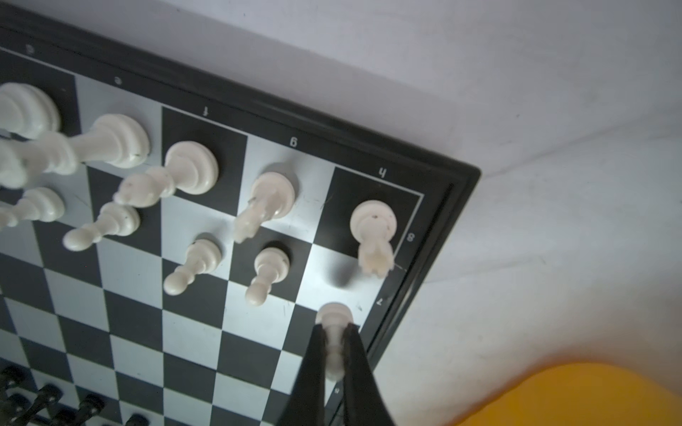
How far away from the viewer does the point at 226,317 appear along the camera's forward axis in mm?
131

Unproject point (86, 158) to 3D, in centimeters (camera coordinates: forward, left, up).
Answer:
(8.1, 8.4, 1.4)

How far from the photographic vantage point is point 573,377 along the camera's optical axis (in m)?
0.13

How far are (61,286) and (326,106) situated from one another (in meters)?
0.18

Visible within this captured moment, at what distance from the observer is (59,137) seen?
74 mm

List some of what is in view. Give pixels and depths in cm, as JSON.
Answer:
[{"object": "board", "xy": [185, 350], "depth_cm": 14.7}, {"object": "corner rook", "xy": [372, 221], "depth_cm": 8.8}]

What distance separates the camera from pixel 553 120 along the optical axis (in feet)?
0.31

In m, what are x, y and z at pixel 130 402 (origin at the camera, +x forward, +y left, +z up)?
(0.179, 0.151, -0.142)

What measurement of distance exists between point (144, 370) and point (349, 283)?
0.16 meters

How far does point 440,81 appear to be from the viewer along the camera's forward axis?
96 millimetres

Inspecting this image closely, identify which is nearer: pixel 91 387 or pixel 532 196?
pixel 532 196

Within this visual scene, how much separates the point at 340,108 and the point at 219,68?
2.17 inches

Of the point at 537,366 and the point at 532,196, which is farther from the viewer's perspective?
the point at 537,366

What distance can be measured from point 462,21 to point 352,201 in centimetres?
7.4

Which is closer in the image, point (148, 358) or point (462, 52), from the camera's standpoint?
point (462, 52)

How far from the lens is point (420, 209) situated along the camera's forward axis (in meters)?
0.10

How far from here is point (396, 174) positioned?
0.298ft

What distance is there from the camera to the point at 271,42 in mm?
98
